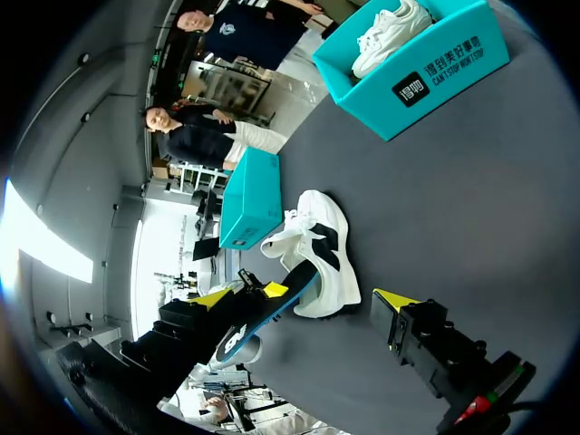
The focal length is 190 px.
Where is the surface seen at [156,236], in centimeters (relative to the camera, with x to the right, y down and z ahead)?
(-352.7, 31.0, 353.6)

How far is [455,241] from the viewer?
0.686 feet

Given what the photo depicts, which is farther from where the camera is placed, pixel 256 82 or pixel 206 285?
pixel 256 82

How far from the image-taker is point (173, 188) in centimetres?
417.4

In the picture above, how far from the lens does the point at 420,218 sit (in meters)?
0.264

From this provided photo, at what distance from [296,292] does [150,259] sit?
15.238 feet

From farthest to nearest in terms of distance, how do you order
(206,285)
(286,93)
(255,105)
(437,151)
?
(255,105)
(286,93)
(206,285)
(437,151)

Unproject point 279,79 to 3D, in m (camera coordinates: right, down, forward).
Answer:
(-0.593, -3.456, 3.601)

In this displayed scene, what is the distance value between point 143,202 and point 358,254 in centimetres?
550.7

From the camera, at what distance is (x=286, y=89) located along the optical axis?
309.5cm

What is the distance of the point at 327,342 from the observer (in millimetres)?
380

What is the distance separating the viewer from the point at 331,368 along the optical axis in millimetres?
350

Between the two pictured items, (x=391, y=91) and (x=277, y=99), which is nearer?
(x=391, y=91)

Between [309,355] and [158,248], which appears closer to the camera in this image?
[309,355]

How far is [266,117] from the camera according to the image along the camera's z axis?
3.602 meters

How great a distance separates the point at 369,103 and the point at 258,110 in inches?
201.94

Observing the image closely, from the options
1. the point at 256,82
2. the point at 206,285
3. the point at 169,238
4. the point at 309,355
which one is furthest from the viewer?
the point at 256,82

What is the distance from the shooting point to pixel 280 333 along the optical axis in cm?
55.2

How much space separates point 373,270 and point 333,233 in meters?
0.108

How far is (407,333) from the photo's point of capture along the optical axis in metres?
0.060

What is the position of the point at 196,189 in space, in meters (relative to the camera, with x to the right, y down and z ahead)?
(-2.744, -0.844, 4.237)

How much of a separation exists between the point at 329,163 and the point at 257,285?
13.36 inches

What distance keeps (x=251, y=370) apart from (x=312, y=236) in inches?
34.11
